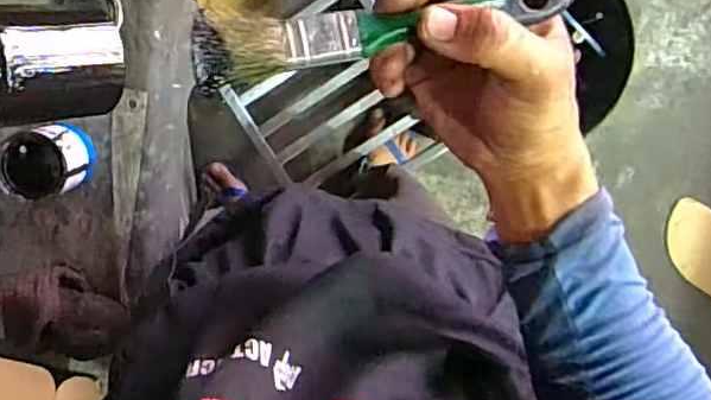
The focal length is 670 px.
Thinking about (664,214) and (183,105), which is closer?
(183,105)

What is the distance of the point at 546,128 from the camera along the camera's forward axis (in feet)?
1.106

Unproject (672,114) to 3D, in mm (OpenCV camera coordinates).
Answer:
(641, -175, 1473)

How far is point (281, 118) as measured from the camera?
1204 mm

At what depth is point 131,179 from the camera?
2.730 ft

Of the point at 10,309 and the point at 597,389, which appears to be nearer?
the point at 597,389

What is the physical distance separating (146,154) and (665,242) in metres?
1.153

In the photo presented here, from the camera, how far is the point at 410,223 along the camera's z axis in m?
0.584

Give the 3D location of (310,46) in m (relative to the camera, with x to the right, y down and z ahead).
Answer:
(-0.022, -0.070, 0.306)

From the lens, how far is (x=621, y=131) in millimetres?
1452

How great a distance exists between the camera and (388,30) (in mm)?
315

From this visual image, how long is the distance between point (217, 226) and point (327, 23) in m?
0.343

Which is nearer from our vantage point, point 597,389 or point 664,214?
point 597,389

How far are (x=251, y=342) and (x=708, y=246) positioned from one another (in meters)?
1.454

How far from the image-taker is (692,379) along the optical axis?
0.393 metres

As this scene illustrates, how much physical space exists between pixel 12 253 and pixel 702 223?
1356mm

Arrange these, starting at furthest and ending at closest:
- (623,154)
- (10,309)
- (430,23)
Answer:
(623,154) > (10,309) > (430,23)

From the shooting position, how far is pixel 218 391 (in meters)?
0.304

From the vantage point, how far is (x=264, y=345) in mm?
335

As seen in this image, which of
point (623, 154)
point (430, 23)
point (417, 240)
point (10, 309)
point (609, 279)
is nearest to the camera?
point (430, 23)

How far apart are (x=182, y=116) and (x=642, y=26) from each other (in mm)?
1004

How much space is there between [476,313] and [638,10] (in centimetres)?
110.8

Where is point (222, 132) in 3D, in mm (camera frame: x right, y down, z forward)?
(-291, -146, 1417)
